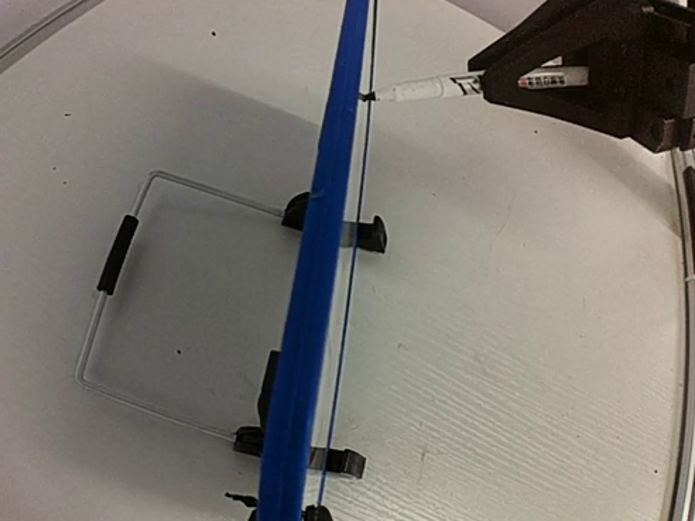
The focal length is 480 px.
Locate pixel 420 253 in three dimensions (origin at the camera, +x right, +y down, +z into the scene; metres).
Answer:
(0.055, -0.005, 0.361)

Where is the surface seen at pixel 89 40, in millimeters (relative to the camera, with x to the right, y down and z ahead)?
(-244, -218, 386)

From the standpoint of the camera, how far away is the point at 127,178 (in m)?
0.32

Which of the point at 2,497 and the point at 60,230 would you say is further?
the point at 60,230

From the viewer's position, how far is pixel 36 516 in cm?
19.8

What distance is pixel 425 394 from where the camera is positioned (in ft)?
1.00

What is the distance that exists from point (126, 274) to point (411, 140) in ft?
0.88

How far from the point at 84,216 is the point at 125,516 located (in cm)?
20.0

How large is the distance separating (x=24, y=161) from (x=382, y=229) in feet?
0.91

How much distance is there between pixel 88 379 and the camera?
24.6 centimetres

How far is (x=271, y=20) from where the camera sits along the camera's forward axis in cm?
46.5

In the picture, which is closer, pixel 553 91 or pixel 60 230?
pixel 553 91

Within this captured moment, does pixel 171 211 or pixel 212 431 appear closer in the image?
pixel 212 431

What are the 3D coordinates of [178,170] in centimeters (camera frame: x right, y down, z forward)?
(-12.4, -6.8, 33.7)

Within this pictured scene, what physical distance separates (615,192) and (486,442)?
1.132ft

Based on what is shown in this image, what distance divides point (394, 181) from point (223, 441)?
0.24 m

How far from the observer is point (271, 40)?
0.45 m

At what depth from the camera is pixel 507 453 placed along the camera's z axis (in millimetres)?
301

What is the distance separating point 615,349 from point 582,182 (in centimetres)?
18.8

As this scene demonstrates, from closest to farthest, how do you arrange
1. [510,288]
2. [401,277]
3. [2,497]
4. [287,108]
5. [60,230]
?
1. [2,497]
2. [60,230]
3. [401,277]
4. [510,288]
5. [287,108]

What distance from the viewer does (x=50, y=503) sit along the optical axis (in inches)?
8.06

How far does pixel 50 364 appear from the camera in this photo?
0.24 m

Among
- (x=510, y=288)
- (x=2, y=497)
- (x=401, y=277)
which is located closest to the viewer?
(x=2, y=497)
